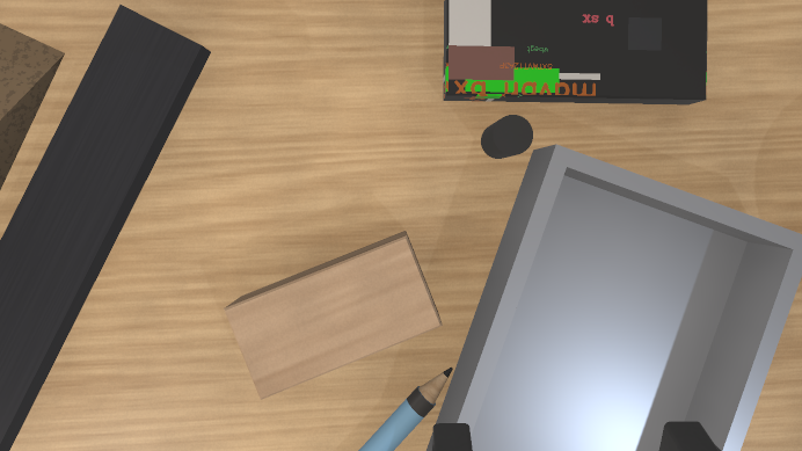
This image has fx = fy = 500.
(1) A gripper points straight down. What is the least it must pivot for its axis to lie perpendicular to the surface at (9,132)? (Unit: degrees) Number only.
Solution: 90
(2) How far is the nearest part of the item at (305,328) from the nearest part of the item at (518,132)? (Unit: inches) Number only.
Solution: 2
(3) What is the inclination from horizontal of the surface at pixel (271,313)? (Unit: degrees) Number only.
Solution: 0
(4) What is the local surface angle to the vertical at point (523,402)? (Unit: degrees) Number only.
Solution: 90
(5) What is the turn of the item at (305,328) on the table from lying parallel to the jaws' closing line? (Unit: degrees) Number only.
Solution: 21
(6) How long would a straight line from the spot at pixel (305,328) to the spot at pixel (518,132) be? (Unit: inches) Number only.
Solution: 4
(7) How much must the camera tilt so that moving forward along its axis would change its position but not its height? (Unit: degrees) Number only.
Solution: 85
